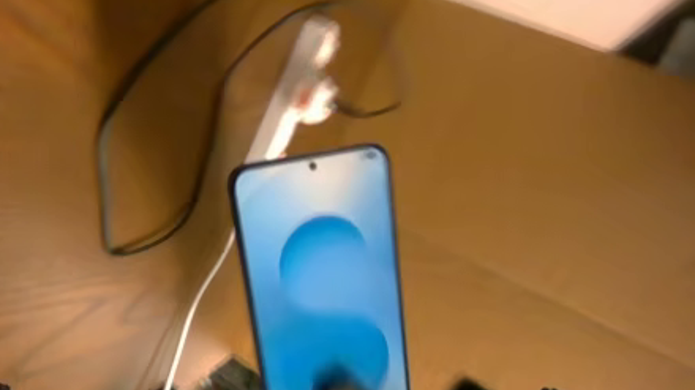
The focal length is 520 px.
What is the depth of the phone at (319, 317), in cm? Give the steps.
Actual size ≈ 7.1 cm
Edges: (255, 328), (400, 304)
Size in pixels = √((400 - 255)² + (328 - 304)²) = 147 px
Depth = focal length · actual size / size in pixels = 520 · 7.1 / 147 = 25.1 cm
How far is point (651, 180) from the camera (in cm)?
82.9
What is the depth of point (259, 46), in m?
0.505
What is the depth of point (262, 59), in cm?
52.7
